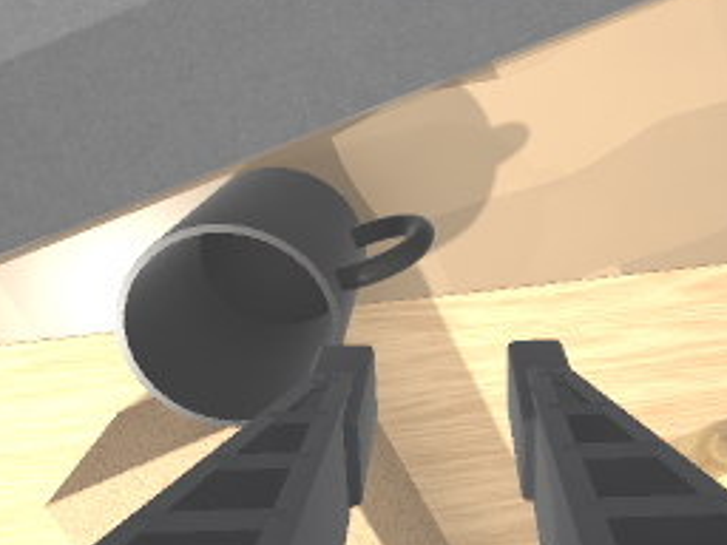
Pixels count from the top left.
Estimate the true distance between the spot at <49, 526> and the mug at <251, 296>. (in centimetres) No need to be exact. Best guess: 18 cm.
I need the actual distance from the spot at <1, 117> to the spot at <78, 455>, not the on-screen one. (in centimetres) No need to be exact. Roughly 88 cm in a straight line.
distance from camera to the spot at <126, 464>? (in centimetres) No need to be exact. About 32 cm from the camera.
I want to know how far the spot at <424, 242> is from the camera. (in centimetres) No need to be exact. 27 cm from the camera.
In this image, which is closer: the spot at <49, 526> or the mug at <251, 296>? The closer one is the mug at <251, 296>.
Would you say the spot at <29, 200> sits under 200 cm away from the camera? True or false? True
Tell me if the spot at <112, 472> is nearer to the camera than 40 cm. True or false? True
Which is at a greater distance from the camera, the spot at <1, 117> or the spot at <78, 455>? The spot at <1, 117>, by depth.
